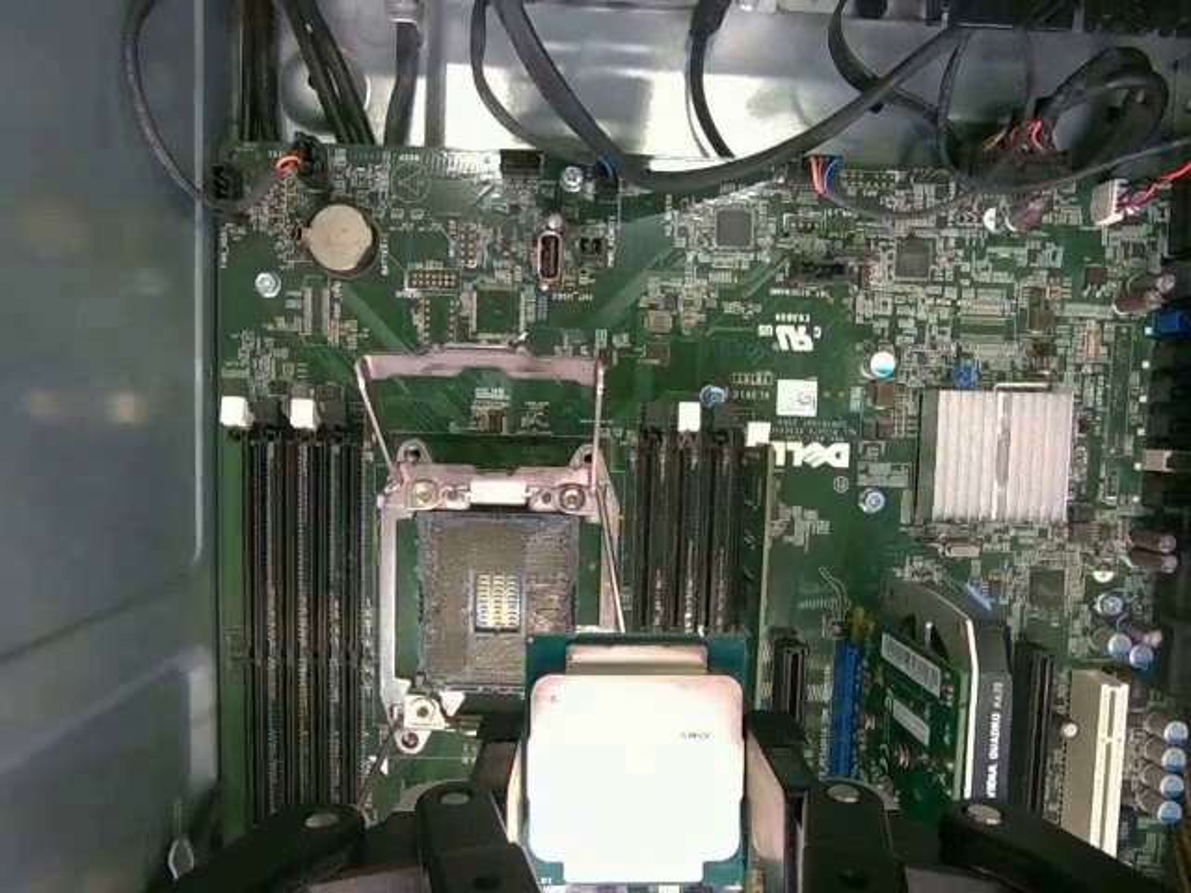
[request] Relative to the finned heatsink at (996, 456), is steering to the left a move away from or toward it?
[reply] away from
[request] In which direction, rightward or leftward from the camera, would a sideways sweep of the finned heatsink at (996, 456) bring it into contact with the open motherboard socket at (494, 603)?
[reply] leftward
[request] If someone said the cpu at (633, 771) is nearer the camera than the open motherboard socket at (494, 603), would they be wrong or right?
[reply] right
